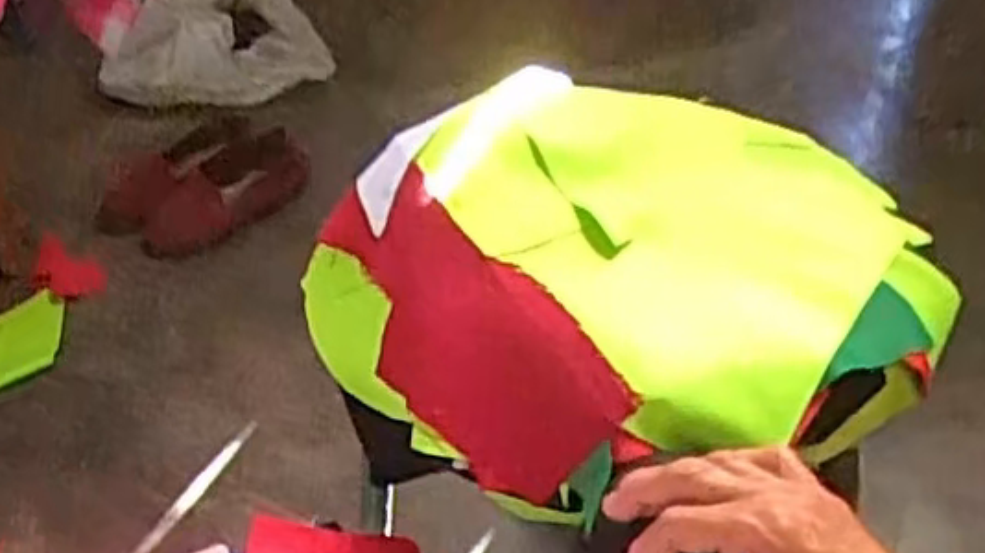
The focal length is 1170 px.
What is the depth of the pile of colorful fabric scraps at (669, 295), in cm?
73.8
